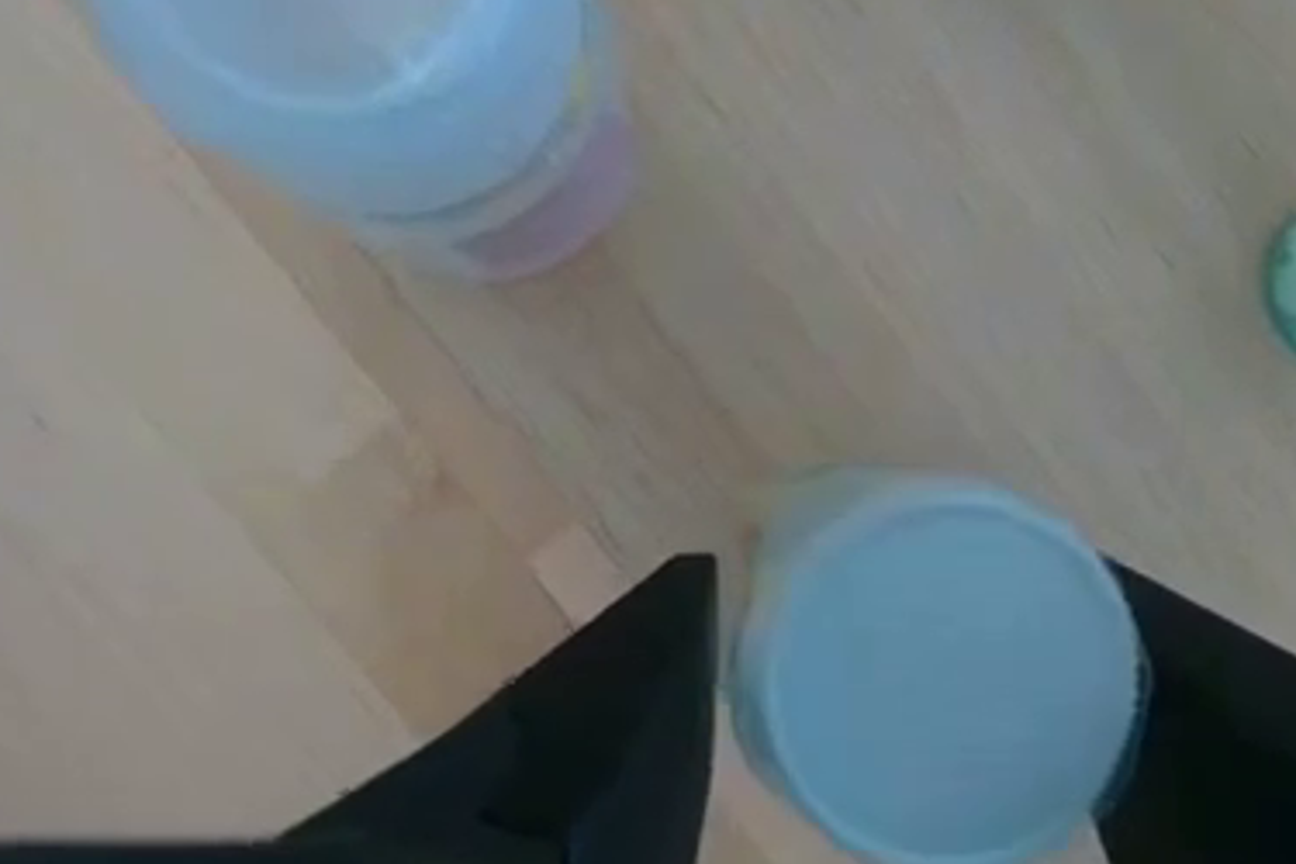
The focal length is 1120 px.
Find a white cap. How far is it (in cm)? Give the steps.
Pixel: (941, 661)
Edge pixels: (747, 632), (1134, 721)
Size in pixels = sqrt((1134 - 747)^2 + (721 - 632)^2) = 397 px
Physical size: about 2.8 cm
Distance = focal length * physical size / size in pixels = 1120 * 2.8 / 397 = 7.9 cm
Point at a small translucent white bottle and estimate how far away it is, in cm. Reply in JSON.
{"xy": [343, 8], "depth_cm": 7.4}
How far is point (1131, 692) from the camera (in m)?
0.077
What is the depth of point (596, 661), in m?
0.080
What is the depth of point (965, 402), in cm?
13.7
